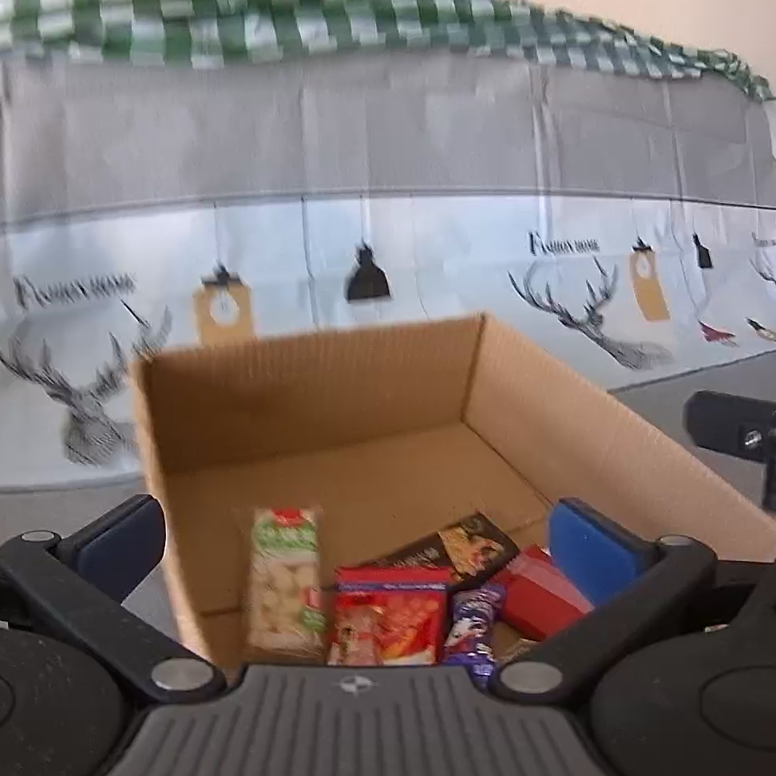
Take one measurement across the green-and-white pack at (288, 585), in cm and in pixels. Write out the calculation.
True size: about 4.0 cm
Edge pixels: (248, 585), (322, 585)
Size in pixels = 322 - 248 = 74 px
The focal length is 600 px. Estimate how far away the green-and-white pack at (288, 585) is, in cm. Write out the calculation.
Distance from the camera = focal length * true size / size in pixels = 600 * 4.0 / 74 = 32.4 cm
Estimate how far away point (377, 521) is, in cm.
39.7
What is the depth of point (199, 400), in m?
0.398
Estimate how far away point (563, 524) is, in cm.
12.1
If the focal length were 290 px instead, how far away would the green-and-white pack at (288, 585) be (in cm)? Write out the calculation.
Distance from the camera = focal length * true size / size in pixels = 290 * 4.0 / 74 = 15.7 cm
